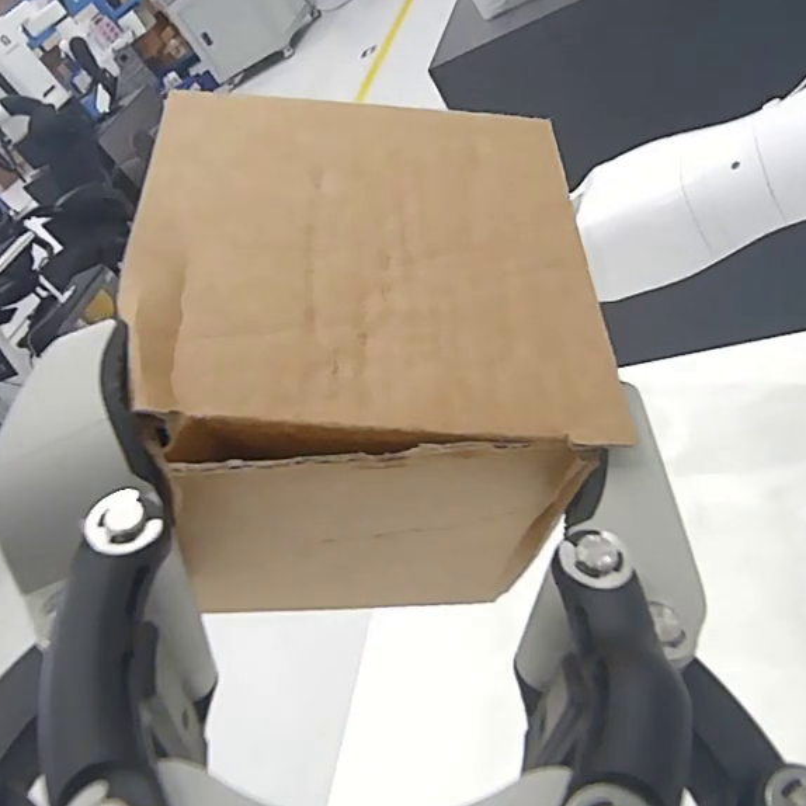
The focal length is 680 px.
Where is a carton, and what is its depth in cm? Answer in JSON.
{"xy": [370, 367], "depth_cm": 10.6}
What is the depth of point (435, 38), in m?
4.113
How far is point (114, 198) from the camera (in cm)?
371.2
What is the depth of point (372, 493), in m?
0.113
